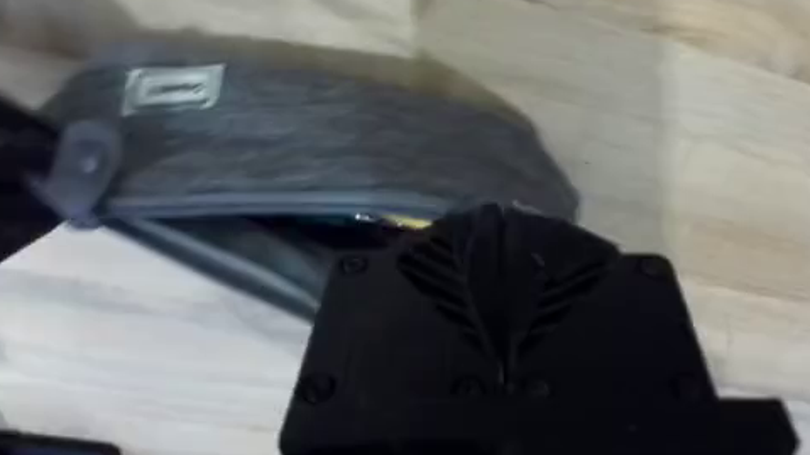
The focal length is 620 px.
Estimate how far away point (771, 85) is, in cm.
31.2
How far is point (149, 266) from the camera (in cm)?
35.1
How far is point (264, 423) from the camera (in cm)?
43.1
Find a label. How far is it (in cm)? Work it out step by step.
Pixel: (164, 90)
Edge pixels: (125, 91), (221, 87)
Size in the image = sqrt((221 - 125)^2 + (91 - 87)^2) = 96 px
Actual size ≈ 3.9 cm
Distance = focal length * actual size / size in the image = 620 * 3.9 / 96 = 25.2 cm
